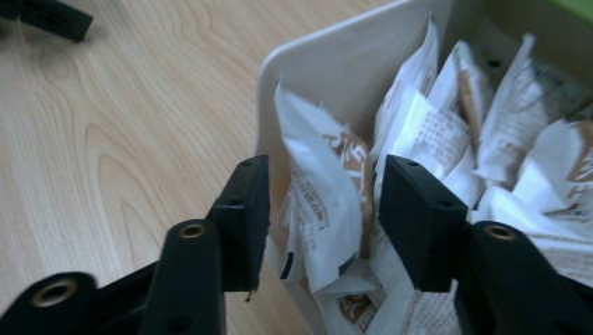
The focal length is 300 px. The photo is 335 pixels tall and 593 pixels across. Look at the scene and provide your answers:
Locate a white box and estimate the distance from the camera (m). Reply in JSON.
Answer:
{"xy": [329, 77], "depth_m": 0.109}

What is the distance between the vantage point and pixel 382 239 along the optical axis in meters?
0.090

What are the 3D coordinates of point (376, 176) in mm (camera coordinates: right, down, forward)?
(29, 3, 107)

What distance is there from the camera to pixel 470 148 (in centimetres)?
11.4

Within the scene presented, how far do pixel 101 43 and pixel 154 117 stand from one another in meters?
0.093

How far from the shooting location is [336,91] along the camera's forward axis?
0.378 feet

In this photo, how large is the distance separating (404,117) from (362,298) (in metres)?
0.068

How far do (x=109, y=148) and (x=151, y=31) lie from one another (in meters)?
0.120

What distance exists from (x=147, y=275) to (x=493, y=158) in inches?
4.66

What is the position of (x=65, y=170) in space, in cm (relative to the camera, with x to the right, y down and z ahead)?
(-14.1, 0.2, 18.5)

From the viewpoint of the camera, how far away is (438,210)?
6.7 cm

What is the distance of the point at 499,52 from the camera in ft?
0.468

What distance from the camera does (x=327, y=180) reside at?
0.311ft

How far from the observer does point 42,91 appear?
21.3 cm

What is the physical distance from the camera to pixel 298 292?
0.363 ft

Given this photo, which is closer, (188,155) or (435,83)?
(435,83)

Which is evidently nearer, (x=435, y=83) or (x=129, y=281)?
(x=129, y=281)

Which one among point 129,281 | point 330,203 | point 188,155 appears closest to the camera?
point 129,281
